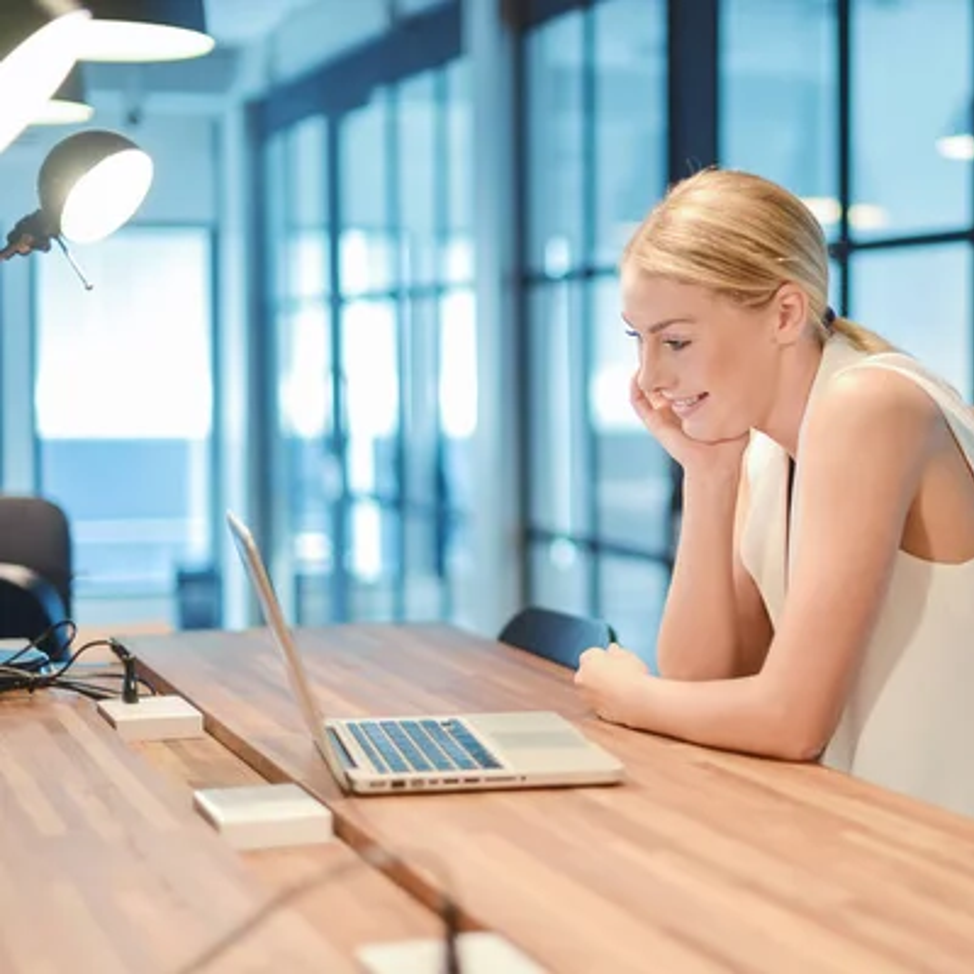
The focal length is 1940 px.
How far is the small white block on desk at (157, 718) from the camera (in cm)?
227.1
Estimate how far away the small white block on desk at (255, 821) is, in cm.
172.4
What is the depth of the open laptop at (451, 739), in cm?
192.7
